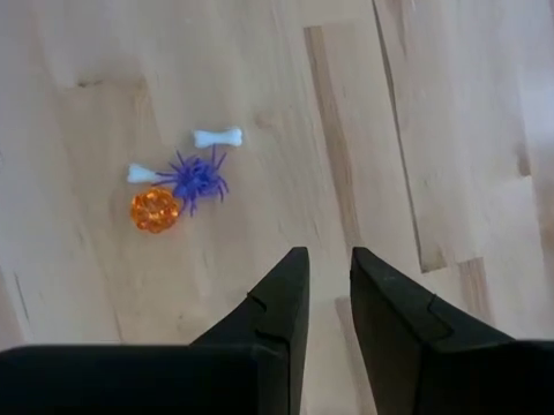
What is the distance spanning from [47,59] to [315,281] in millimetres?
180

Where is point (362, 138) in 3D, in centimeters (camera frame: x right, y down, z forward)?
(5.0, -4.0, 21.4)

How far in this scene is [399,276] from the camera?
8.5cm

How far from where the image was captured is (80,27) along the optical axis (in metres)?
0.190

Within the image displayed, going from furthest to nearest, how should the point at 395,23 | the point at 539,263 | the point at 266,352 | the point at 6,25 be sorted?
1. the point at 539,263
2. the point at 395,23
3. the point at 6,25
4. the point at 266,352

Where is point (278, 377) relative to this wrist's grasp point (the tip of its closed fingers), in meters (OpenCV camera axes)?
(-0.017, 0.003, -0.064)

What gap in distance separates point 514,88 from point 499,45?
28 mm

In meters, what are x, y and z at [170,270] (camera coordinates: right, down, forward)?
(-0.057, 0.034, 0.205)

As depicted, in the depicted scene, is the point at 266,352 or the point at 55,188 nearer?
the point at 266,352

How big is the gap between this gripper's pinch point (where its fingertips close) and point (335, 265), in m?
0.111

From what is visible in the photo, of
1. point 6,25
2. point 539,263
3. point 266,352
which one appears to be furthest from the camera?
point 539,263

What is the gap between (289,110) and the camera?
20.7 cm

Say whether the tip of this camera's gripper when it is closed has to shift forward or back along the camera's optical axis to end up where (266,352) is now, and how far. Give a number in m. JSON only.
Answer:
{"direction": "back", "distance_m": 0.072}

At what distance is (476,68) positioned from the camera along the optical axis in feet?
0.722

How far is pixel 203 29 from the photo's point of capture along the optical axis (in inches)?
7.80

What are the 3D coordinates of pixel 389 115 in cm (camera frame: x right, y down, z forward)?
(6.6, -5.4, 21.5)

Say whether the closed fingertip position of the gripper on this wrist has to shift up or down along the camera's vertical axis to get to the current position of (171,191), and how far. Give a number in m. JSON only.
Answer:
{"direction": "up", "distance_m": 0.026}

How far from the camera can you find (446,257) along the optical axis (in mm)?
226

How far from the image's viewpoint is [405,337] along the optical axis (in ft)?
0.217

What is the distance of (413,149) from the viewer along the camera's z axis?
0.218 metres

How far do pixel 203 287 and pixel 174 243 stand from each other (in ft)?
0.094

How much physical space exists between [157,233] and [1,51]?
4.51 inches

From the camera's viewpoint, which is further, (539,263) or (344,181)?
(539,263)

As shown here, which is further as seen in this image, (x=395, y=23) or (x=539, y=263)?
(x=539, y=263)

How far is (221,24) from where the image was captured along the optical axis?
19.9 centimetres

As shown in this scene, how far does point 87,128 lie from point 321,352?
177 millimetres

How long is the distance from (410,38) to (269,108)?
94mm
